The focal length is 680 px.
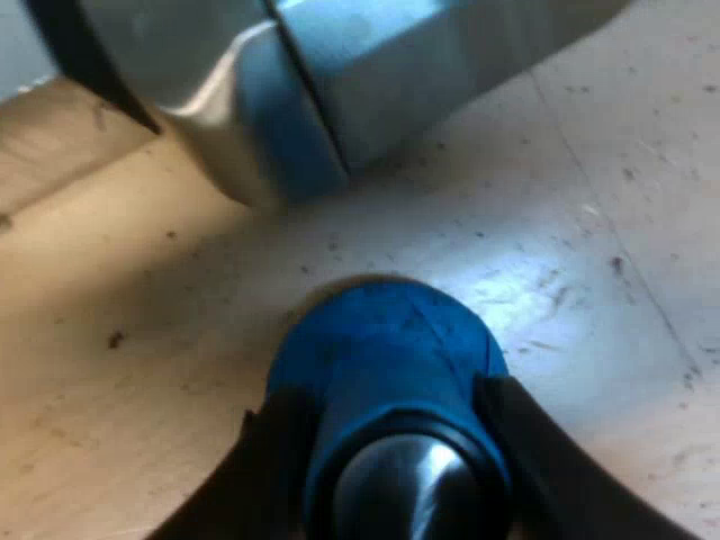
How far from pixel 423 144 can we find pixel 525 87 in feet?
0.08

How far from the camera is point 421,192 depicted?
148 millimetres

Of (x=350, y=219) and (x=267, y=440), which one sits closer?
(x=267, y=440)

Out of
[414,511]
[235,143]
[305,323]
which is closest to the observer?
[414,511]

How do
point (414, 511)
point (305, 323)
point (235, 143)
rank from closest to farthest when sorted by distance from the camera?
point (414, 511), point (235, 143), point (305, 323)

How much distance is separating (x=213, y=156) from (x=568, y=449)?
0.232 ft

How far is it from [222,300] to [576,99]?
0.09 metres

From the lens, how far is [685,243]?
0.15m

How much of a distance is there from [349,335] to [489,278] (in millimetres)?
39

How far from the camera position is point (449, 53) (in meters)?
0.11

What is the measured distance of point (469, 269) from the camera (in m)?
0.15

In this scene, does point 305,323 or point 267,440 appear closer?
point 267,440

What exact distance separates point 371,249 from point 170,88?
63 mm

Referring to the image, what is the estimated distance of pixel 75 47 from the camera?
9.9 centimetres

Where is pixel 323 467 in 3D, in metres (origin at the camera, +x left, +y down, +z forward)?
(0.006, 0.022, 0.084)

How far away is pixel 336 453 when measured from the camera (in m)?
0.08

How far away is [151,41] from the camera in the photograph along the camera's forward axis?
3.71 inches

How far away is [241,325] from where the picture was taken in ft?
0.49

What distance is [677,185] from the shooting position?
5.92 inches

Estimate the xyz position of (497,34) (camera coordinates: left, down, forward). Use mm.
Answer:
(-22, -43, 116)

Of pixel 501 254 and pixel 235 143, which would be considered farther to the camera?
pixel 501 254

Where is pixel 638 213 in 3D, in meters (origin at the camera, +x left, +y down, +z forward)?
(-0.059, -0.016, 0.150)
